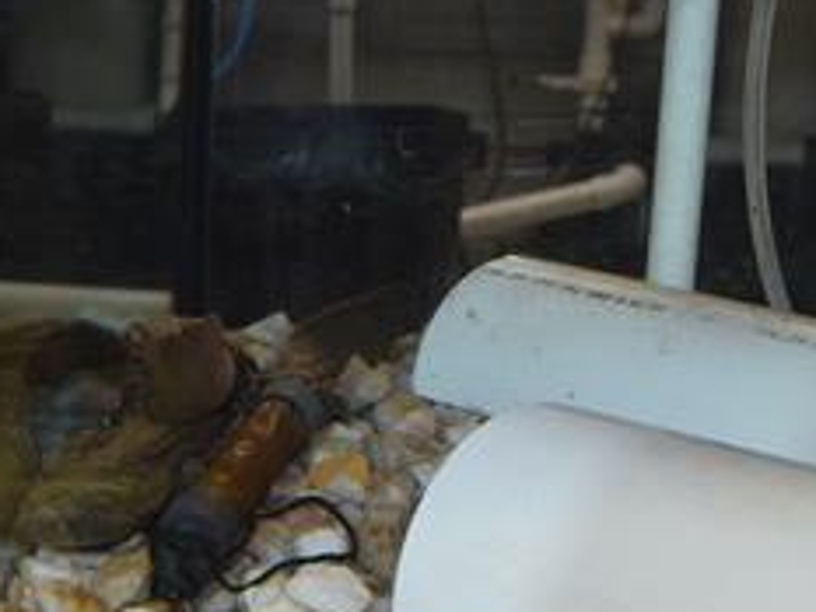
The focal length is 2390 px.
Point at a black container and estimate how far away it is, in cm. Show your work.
Location: (334, 204)
Endpoints: (215, 239), (481, 155)
Size in pixels = sqrt((481 - 215)**2 + (239 - 155)**2) = 279 px
Real size ~ 19.6 cm
Depth = focal length * real size / size in pixels = 2390 * 19.6 / 279 = 167.9 cm
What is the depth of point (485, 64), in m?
1.782
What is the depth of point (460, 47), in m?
1.787
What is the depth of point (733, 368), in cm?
132.5
